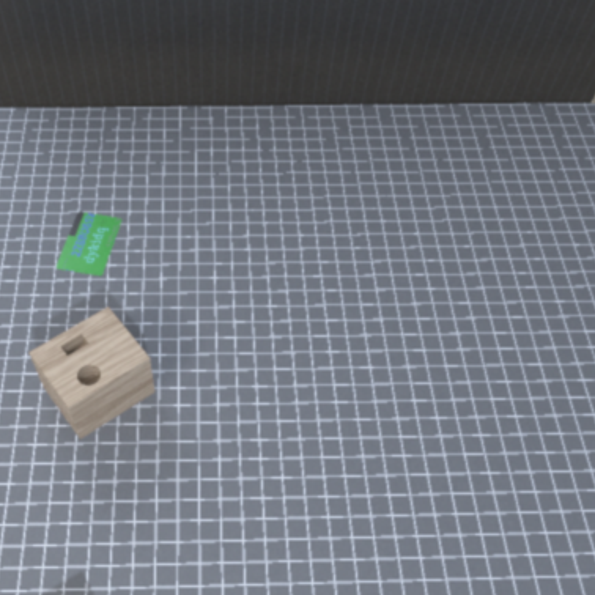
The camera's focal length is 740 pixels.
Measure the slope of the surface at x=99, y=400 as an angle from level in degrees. 90°
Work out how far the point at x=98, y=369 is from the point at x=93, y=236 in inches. 8.9 in
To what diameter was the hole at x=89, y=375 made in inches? 0.9 in
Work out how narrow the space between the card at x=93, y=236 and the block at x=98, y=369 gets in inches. 3.6 in
